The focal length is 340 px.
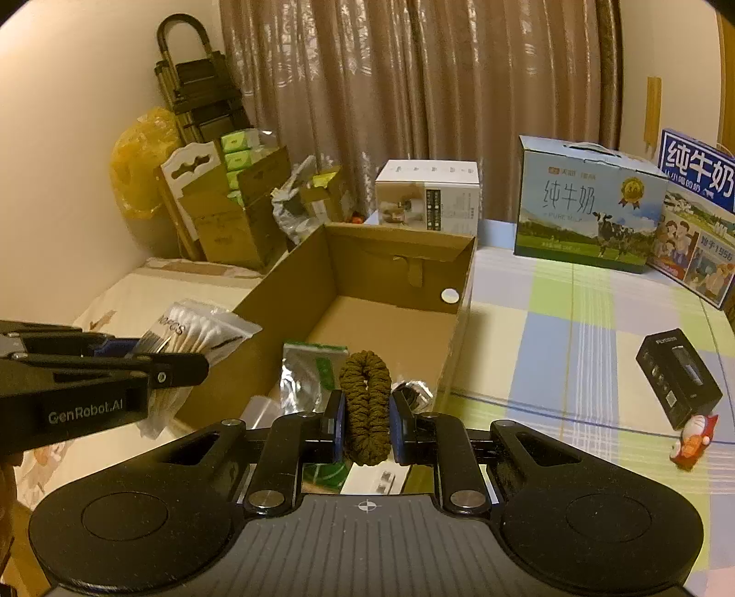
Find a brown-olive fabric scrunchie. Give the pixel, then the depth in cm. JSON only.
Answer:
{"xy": [366, 404], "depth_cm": 12.9}

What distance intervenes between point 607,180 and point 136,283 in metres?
1.621

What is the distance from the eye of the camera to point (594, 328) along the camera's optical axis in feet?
1.387

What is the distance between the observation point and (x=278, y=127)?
62.47 inches

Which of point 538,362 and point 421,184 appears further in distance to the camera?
point 421,184

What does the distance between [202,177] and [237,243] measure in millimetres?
333

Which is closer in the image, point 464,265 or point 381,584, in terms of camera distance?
point 381,584

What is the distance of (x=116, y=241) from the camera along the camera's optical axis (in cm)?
122.7

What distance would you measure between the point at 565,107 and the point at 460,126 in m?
0.476

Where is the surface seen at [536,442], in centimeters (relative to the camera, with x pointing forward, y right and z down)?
(7.7, 4.4, 3.2)

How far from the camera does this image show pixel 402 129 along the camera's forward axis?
1385 mm

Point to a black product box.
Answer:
(679, 376)

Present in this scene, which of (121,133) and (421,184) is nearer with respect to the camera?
(421,184)

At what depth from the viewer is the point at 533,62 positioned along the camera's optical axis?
0.952 meters

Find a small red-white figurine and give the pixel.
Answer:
[693,441]

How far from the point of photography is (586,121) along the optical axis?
0.979 m

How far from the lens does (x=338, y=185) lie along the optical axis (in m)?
1.124

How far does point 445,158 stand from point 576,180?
3.447ft

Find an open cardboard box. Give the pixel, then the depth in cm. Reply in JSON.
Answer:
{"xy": [367, 253], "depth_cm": 46.4}

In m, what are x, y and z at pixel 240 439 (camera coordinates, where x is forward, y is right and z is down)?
(0.083, -0.034, 0.032)

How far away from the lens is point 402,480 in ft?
0.854

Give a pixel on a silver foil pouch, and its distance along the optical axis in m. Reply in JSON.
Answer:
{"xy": [308, 372], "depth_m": 0.368}
